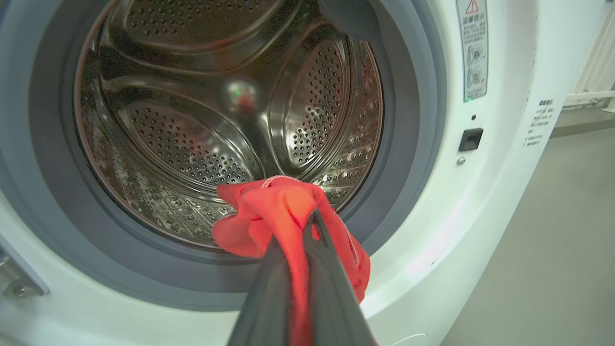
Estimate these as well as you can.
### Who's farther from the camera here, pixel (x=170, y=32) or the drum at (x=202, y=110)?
drum at (x=202, y=110)

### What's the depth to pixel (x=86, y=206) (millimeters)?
169

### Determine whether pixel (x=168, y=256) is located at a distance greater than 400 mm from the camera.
no

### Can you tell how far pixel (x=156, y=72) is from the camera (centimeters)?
35.6

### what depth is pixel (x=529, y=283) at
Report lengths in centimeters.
53.4

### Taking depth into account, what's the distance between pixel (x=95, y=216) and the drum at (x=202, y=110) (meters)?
0.267

